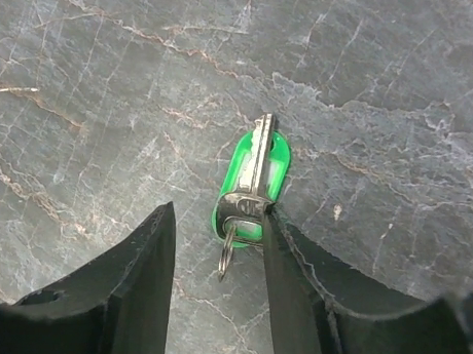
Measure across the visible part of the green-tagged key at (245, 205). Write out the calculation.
Real size ≈ 6.3 cm
Edges: (220, 276), (273, 127)
Apparent size = √((273 − 220)² + (276 − 127)²) = 158 px
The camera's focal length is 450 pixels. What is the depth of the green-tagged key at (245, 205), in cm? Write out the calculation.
Depth = focal length × real size ÷ apparent size = 450 × 6.3 ÷ 158 = 17.9 cm
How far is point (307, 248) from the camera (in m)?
0.102
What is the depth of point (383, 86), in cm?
17.1
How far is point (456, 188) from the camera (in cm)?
16.5
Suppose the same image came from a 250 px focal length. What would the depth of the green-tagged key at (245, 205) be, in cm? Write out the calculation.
Depth = focal length × real size ÷ apparent size = 250 × 6.3 ÷ 158 = 10.0 cm
